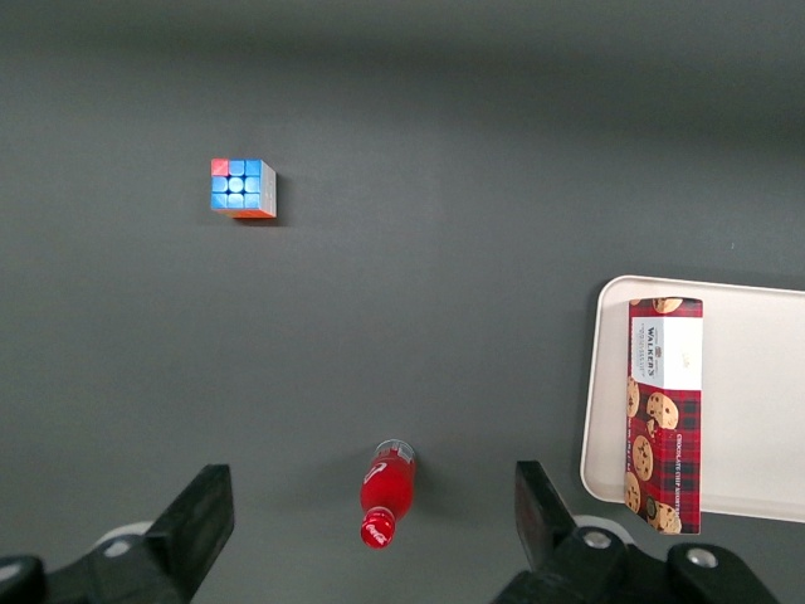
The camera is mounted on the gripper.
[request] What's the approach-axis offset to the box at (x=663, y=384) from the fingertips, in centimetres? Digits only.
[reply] 32
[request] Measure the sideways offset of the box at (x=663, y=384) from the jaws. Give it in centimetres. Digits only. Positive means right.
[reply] 28
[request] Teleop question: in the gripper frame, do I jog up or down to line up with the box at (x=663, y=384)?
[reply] down
